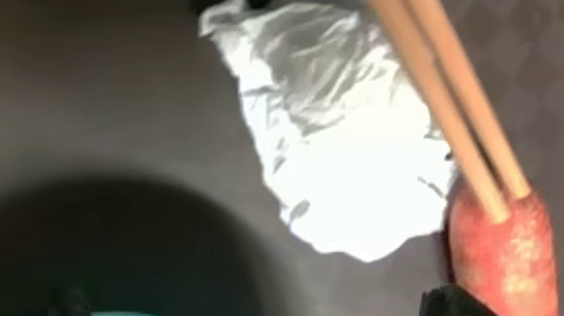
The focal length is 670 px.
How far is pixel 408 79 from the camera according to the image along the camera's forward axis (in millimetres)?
153

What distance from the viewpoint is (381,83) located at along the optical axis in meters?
0.153

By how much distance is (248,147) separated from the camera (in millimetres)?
193

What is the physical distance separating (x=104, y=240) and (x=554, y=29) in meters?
0.150

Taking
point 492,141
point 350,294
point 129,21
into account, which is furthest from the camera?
point 350,294

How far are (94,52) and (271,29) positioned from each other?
0.166ft

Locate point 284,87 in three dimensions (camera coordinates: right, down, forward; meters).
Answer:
(0.000, -0.018, 0.165)

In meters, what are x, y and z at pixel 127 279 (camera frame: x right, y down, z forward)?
(-0.044, 0.034, 0.191)

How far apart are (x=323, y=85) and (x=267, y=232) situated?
59 mm

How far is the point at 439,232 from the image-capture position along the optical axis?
212mm

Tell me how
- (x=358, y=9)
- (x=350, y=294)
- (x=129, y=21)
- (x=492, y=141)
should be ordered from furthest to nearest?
(x=350, y=294)
(x=129, y=21)
(x=358, y=9)
(x=492, y=141)

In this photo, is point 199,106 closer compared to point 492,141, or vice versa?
point 492,141

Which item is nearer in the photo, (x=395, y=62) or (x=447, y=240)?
(x=395, y=62)

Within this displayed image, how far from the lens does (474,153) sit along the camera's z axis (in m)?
0.135

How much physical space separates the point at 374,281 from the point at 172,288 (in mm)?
61

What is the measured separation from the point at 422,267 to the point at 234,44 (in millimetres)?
93

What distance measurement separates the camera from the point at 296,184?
7.15 inches

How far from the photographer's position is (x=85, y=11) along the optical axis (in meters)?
0.176

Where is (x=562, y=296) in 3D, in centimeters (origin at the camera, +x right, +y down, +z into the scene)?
(9.0, 4.4, 22.6)

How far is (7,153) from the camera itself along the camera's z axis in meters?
0.178

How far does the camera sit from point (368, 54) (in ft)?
0.499

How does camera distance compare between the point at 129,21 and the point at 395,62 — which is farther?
the point at 129,21
